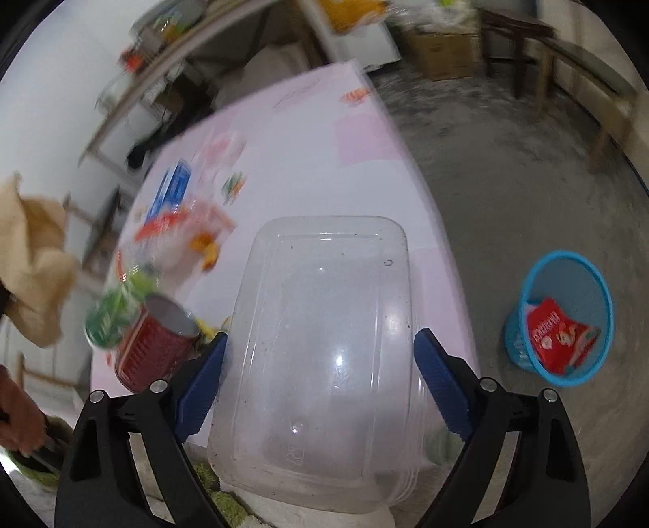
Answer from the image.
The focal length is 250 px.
The camera's distance to the spot at (376,189) comes out to 0.21 m.
The pink table seen at (325,163) has a depth from the camera of 0.25 m.
Of the spot at (527,219) and the red can seen at (154,341), the lower depth value goes to the red can seen at (154,341).
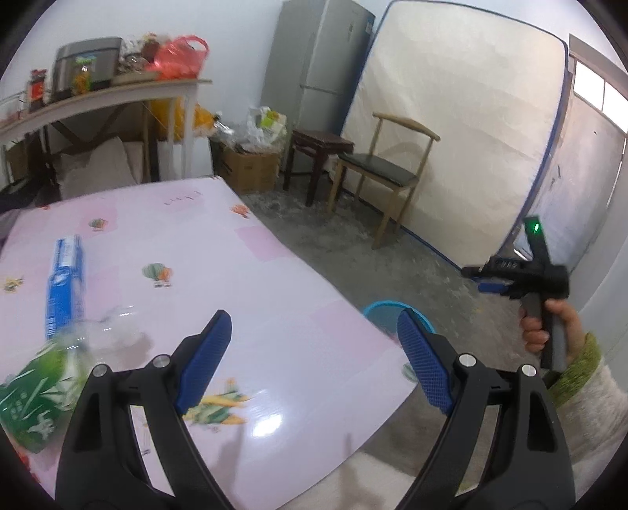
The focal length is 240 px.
The camera's distance to the spot at (230,197) comes out to 0.47 m.
The pink table seen at (275,275) has a depth from the camera of 0.32 m.
Of the spot at (395,343) and the spot at (284,195), the lower depth value goes to the spot at (395,343).
